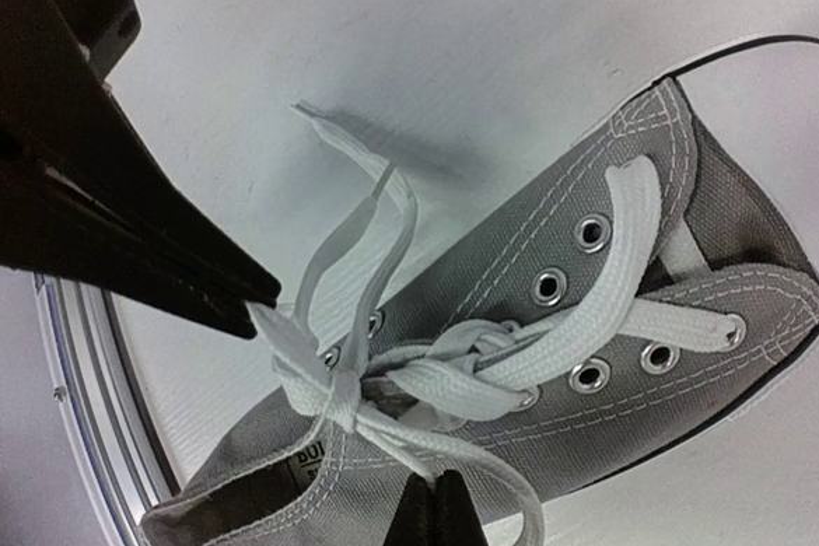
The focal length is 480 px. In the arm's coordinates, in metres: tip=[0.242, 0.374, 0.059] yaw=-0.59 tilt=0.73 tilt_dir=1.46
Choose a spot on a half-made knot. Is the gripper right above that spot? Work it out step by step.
Half-made knot: pixel (333, 391)
Going straight down, the gripper lands at: (466, 471)
Offset right in the image ≈ -0.019 m
Offset up in the image ≈ 0.022 m
Image right, in the arm's axes = (cos(yaw), sin(yaw)) = (cos(-0.59), sin(-0.59)) = (0.831, -0.556)
Image up, in the arm's axes = (-sin(yaw), cos(yaw)) = (0.556, 0.831)
Move = offset right × image right + offset up × image up = -0.019 × (0.831, -0.556) + 0.022 × (0.556, 0.831) = (-0.004, 0.029) m
Target = tip + move = (0.242, 0.374) + (-0.004, 0.029) = (0.238, 0.403) m
Length of the move = √((-0.004)² + 0.029²) = 0.029 m
Lined up (within 0.02 m)? 0.029 ≥ 0.02, so no
